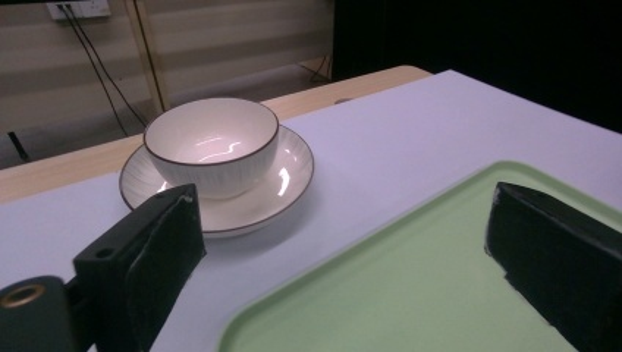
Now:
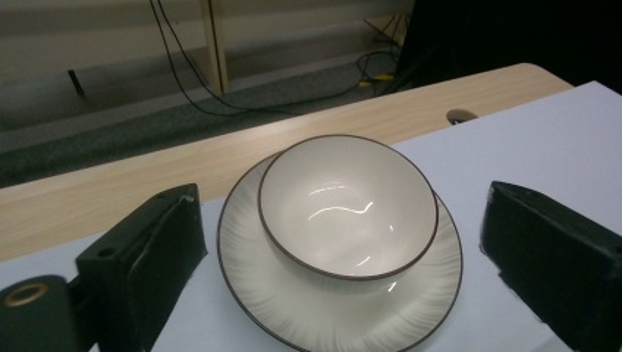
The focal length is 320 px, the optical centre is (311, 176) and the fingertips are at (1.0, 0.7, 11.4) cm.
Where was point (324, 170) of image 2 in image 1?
[201, 126]
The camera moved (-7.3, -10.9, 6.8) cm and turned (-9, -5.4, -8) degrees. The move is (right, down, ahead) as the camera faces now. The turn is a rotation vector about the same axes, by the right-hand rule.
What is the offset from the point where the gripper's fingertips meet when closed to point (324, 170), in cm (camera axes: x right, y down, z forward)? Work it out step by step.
Match in image 1: (201, 126)
Lens distortion: small
Corrected for the turn = (201, 126) rotated by (9, 5.4, 8) degrees = (242, 62)
Shift in y = 62 - 170 = -108 px
Pixels from centre = 62 - 176 = -114 px
Depth = (focal length * move down - pixels from centre * move ahead) / shift = (320 * (-10.9) - (-114) * 6.8) / (-108) = (-3488 - (-775.2)) / (-108) = -2712.8 / (-108) = 25.1 cm
Right of the camera = (x - centre x) * depth / focal length = (324 - 311) * 25.1 / 320 = 1.0 cm
Down from the camera = (y - centre y) * depth / focal length = (170 - 176) * 25.1 / 320 = -0.5 cm
Offset = (right, down, depth) - fingertips = (1.0, -0.5, 25.1) - (1.0, 0.7, 11.4) = (0.0, -1.2, 13.7) cm
Would the fingertips close on that exact spot? no
